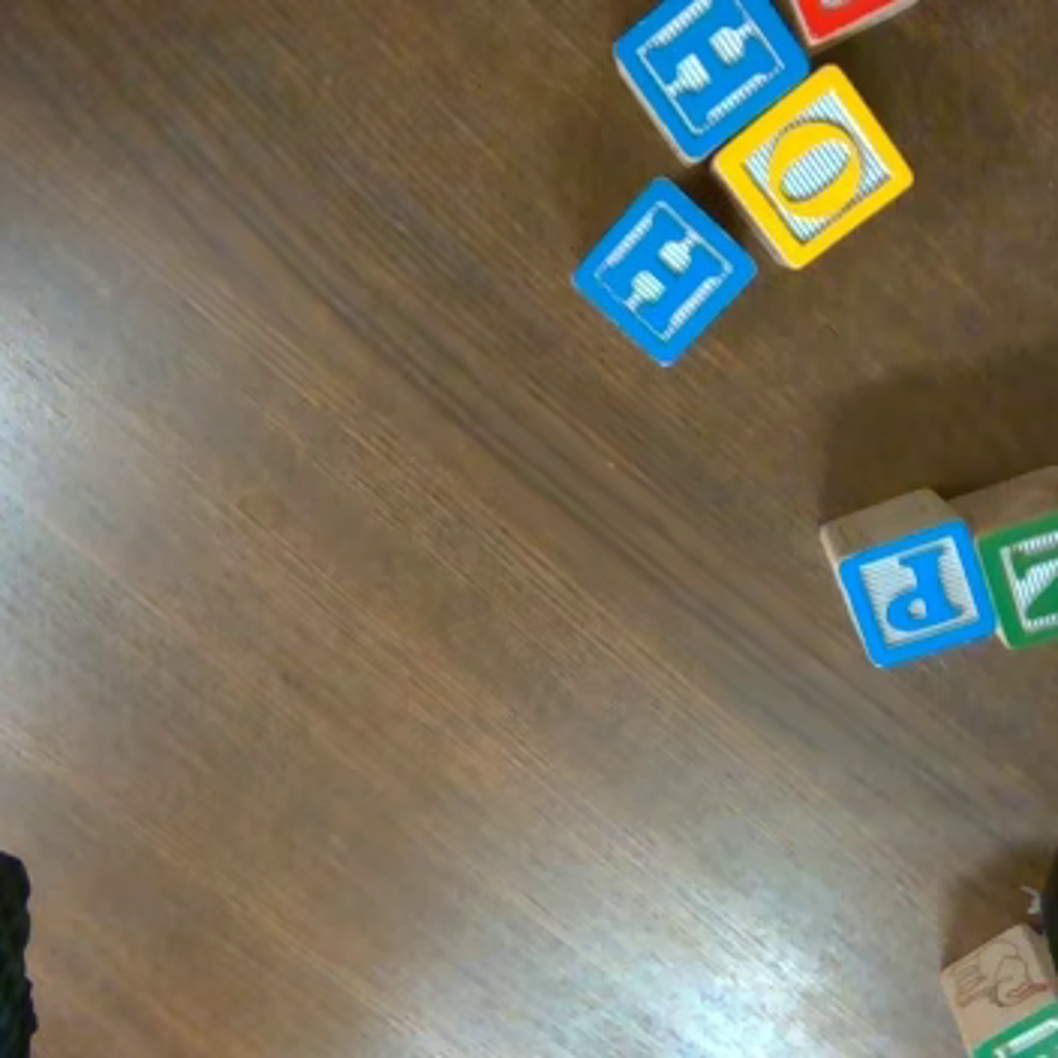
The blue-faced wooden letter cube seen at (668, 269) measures 2.9 cm across.
